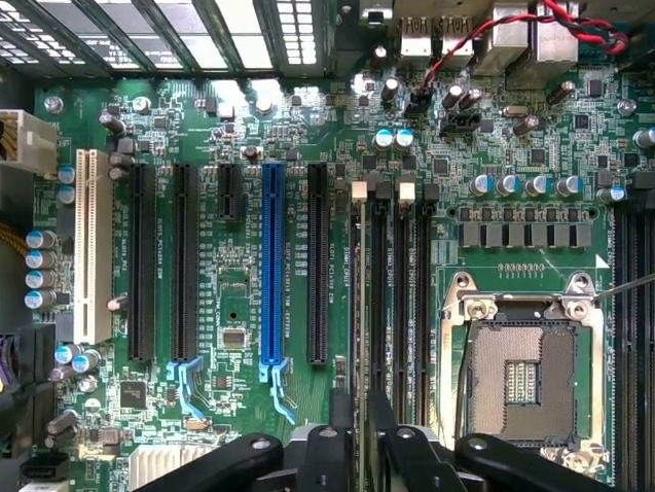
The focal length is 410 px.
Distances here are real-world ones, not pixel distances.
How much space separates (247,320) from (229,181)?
65 millimetres

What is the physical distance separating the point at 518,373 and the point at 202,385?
0.149 meters

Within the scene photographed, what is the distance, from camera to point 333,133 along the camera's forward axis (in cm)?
19.2

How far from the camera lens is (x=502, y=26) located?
163 millimetres

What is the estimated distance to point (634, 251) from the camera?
18.8 centimetres

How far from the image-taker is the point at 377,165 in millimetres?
192

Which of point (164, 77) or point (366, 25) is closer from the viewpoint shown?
point (366, 25)

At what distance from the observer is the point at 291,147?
192 mm

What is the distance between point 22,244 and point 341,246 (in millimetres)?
148

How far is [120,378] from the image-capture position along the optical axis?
18.9 centimetres

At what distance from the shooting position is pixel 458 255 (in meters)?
0.190

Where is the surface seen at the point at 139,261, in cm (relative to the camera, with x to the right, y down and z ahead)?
(-8.7, 0.7, 18.5)

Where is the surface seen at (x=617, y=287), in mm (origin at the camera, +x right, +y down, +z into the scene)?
(124, 18, 171)

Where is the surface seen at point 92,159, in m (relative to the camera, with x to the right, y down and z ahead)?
(-0.103, -0.038, 0.176)

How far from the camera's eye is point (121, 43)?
0.164m

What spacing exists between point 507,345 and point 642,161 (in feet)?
0.356

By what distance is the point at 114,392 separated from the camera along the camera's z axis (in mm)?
189

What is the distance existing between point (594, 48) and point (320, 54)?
0.125 m

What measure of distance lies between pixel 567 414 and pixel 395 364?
0.084 meters
